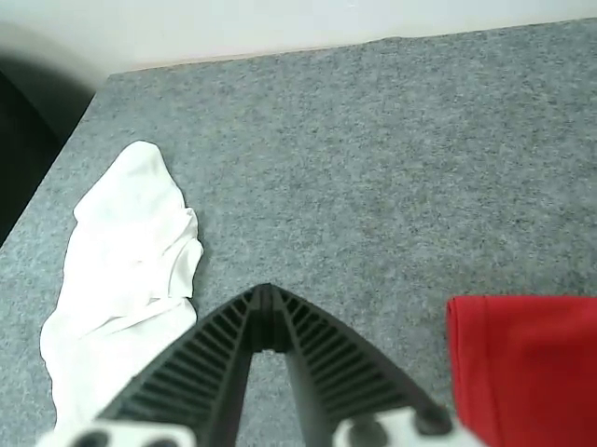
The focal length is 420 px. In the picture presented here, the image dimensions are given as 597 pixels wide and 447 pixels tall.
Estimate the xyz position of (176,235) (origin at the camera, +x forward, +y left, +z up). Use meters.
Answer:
(0.359, 0.102, -0.010)

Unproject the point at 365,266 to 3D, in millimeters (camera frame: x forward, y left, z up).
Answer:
(313, -51, -32)

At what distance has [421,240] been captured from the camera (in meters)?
0.313

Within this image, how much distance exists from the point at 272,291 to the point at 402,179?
9.65 inches

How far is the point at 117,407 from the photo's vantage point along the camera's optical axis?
0.265 feet

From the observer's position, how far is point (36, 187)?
0.532 m

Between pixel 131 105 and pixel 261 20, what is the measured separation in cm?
18.8

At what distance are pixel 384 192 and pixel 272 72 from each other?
21.7 centimetres

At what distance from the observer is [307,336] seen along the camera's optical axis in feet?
0.346

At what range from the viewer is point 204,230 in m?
0.376

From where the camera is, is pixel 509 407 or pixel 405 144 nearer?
pixel 509 407

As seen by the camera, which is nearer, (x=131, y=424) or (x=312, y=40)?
(x=131, y=424)

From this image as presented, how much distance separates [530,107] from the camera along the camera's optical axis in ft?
1.146

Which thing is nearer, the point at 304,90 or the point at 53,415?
the point at 53,415

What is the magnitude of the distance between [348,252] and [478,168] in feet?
0.403

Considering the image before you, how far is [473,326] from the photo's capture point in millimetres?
265

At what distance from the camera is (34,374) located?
1.126 feet

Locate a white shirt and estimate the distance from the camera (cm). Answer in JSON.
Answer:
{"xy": [122, 270], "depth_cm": 35.4}
